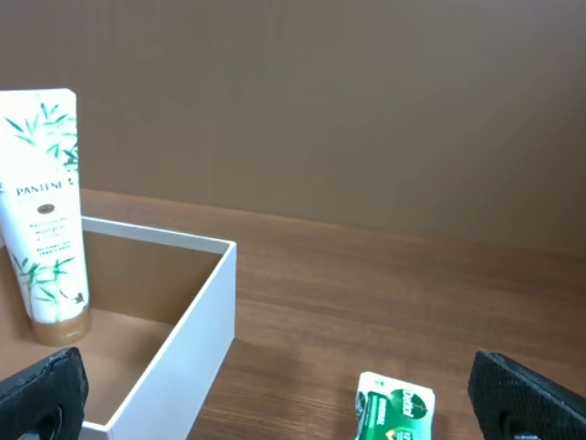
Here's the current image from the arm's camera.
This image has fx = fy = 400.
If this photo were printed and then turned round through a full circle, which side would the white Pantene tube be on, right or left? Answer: left
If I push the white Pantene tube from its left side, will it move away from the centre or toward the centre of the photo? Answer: toward the centre
